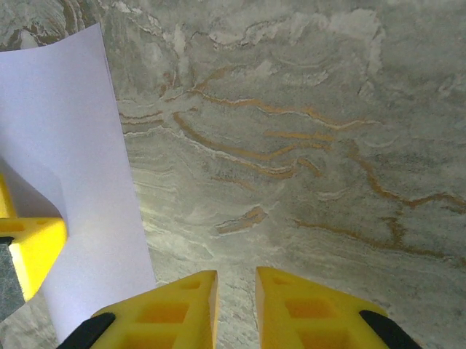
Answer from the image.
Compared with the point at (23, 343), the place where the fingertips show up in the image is higher.
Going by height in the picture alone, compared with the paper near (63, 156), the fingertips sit lower.
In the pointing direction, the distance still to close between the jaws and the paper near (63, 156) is 8 cm.
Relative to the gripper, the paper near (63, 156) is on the left.
